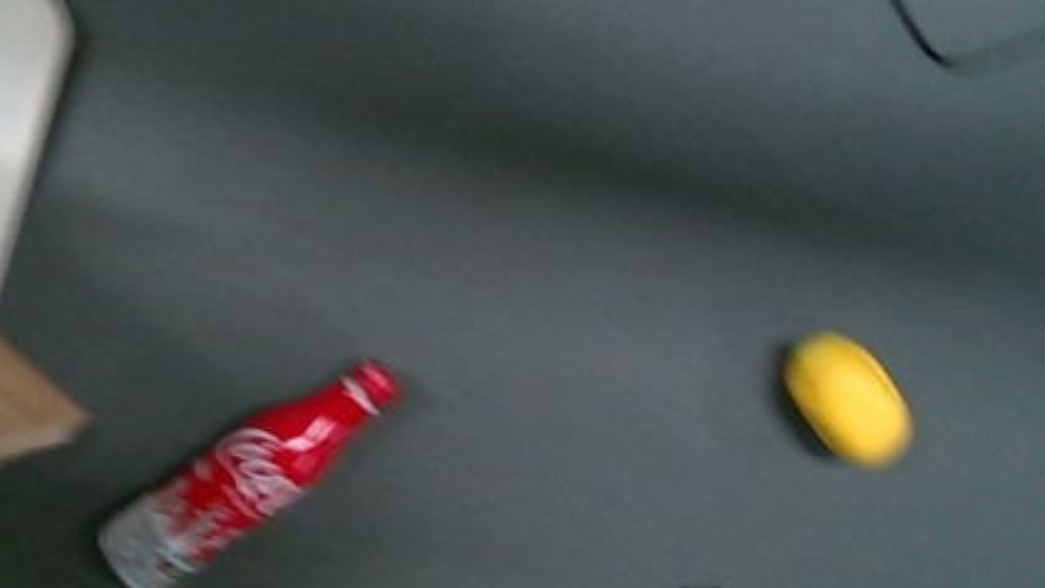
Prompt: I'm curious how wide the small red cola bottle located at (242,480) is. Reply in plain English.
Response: Just about 0.055 metres.

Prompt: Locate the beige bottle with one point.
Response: This photo doesn't show any beige bottle.

